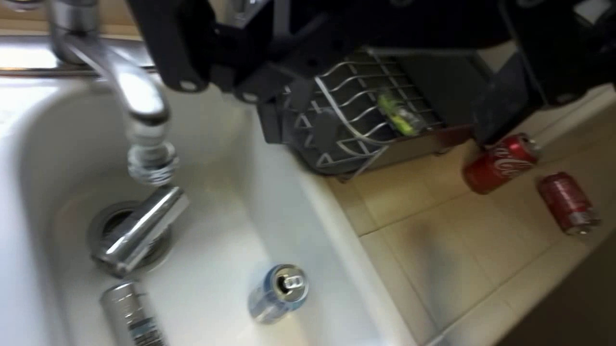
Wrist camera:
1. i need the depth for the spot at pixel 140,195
16.2 in.
